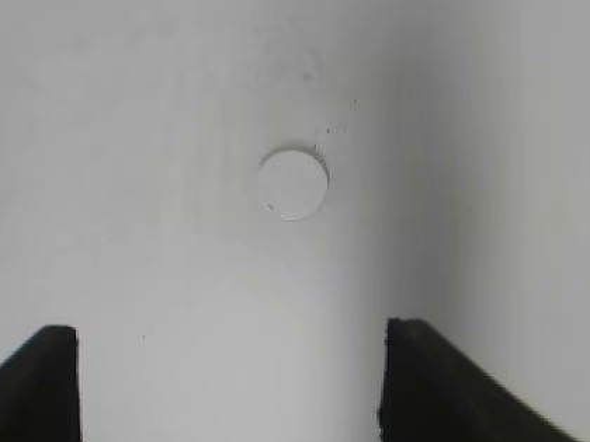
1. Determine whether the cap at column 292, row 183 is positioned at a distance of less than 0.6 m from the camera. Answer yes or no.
yes
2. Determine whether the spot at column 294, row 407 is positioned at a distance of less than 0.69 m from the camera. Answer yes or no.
yes
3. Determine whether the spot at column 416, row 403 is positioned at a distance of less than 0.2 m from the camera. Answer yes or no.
yes
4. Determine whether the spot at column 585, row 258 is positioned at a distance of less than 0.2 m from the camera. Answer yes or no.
no
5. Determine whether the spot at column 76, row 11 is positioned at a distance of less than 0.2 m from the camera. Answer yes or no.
no
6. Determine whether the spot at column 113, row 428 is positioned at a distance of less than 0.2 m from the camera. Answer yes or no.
no
